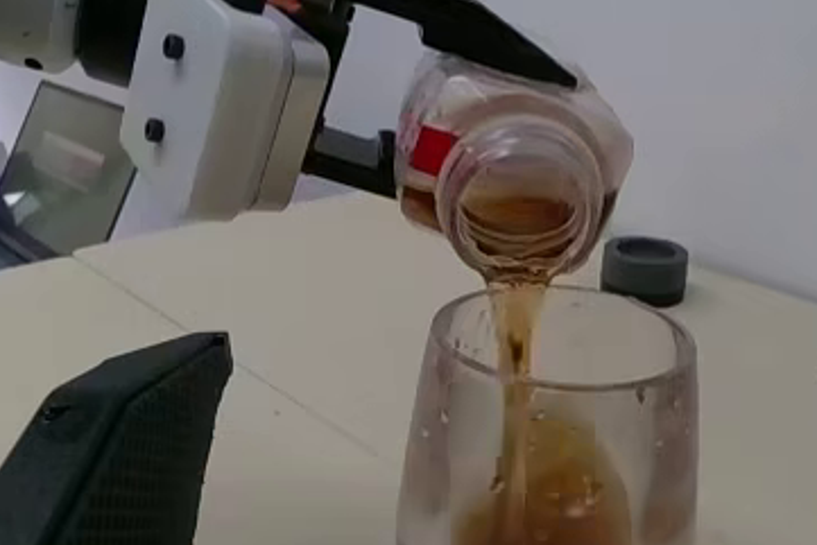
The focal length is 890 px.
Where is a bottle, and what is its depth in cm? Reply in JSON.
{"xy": [512, 163], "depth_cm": 20.9}
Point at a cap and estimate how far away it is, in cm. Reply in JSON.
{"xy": [643, 270], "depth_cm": 63.4}
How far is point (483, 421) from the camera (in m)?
0.195
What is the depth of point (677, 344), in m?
0.214
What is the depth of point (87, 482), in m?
0.067
